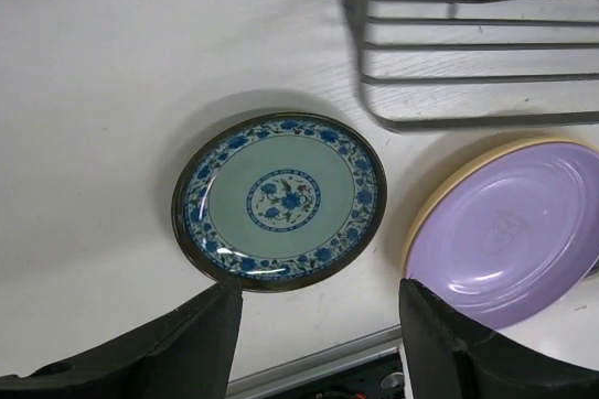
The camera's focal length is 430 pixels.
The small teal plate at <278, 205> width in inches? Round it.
6
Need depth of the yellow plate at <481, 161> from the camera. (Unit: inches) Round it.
12
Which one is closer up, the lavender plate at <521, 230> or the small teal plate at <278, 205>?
small teal plate
